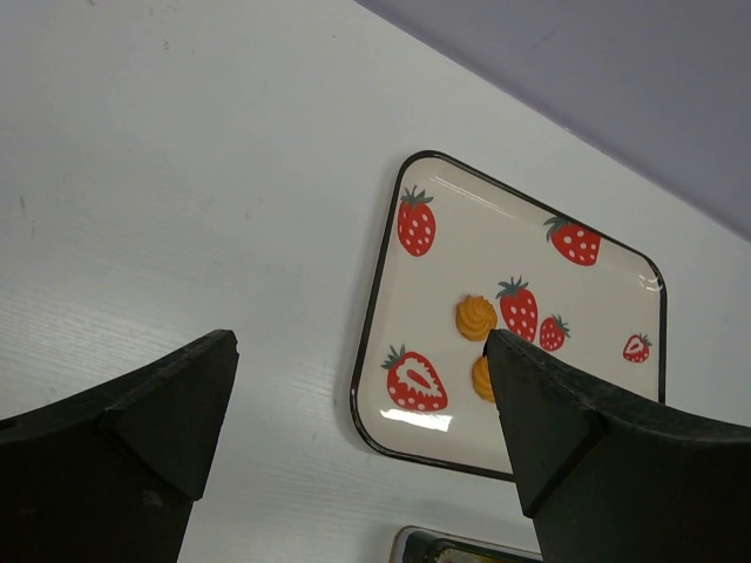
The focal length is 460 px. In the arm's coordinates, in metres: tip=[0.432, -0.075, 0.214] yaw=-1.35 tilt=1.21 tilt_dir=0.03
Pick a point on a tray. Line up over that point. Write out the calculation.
Tray: at (469, 235)
Going straight down, the gripper lands at: (249, 381)
Gap right in the picture ≈ 0.189 m
Gap up in the picture ≈ 0.137 m
Picture right, in the arm's axes = (cos(yaw), sin(yaw)) = (cos(-1.35), sin(-1.35)) = (0.219, -0.976)
Picture up, in the arm's axes = (-sin(yaw), cos(yaw)) = (0.976, 0.219)
Move = gap right · picture right + gap up · picture up = 0.189 · (0.219, -0.976) + 0.137 · (0.976, 0.219) = (0.175, -0.154) m
New position = tip + move = (0.432, -0.075) + (0.175, -0.154) = (0.607, -0.229) m
Length of the move = √(0.175² + (-0.154)²) = 0.233 m
Lined up before moving (within 0.02 m)? 0.233 ≥ 0.02, so no
